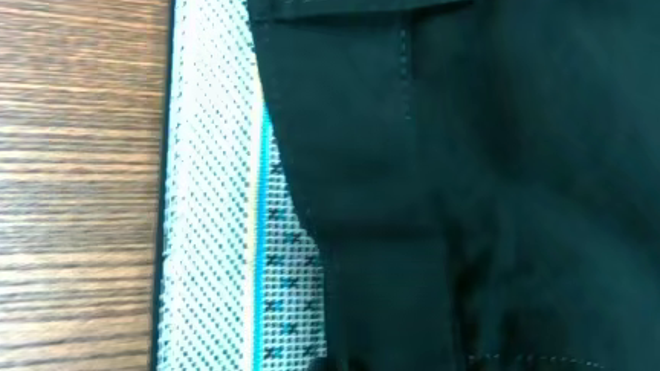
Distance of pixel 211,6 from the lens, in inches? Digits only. 4.5
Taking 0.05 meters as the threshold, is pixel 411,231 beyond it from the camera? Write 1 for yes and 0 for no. 1
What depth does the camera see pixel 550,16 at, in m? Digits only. 0.151
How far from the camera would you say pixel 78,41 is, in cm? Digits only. 10.6
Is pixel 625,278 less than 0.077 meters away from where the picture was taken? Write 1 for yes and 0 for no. 0
